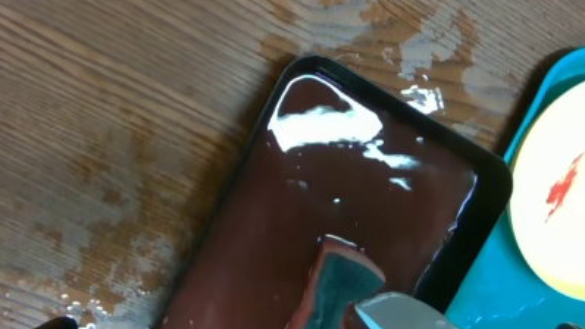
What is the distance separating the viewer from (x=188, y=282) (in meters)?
0.353

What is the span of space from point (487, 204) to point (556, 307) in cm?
12.7

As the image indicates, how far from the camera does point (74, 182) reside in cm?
34.0

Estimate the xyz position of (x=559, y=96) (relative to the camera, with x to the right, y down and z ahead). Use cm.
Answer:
(21.4, -5.5, 37.2)

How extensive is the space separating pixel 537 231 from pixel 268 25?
270mm

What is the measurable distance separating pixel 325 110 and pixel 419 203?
10.4 centimetres

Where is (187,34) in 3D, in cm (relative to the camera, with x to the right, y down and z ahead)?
(-7.2, -9.0, 33.7)

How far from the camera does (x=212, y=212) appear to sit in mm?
347

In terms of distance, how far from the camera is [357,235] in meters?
0.365

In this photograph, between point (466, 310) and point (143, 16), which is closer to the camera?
point (143, 16)

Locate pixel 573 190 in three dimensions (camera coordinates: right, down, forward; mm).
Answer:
(234, 21, 383)

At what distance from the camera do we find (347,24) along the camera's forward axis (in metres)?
0.349

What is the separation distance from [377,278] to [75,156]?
0.780ft

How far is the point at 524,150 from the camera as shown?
1.198ft

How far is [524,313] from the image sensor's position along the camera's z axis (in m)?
0.392

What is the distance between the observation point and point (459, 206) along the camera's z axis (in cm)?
37.1

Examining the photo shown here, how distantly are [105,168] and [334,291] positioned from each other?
19.0 cm

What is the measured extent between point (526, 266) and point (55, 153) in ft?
1.230

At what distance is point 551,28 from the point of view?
36.8 centimetres
